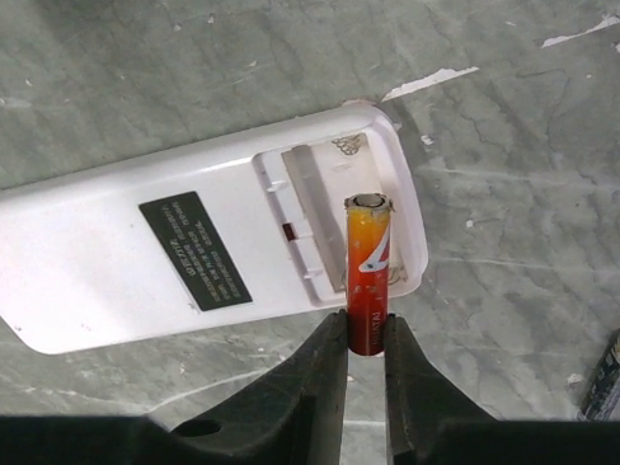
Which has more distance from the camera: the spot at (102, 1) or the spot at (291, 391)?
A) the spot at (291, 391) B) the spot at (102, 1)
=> B)
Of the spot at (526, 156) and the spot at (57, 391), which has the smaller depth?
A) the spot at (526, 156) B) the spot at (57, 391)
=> A)
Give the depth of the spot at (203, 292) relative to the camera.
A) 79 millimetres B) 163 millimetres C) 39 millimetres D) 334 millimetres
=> B)
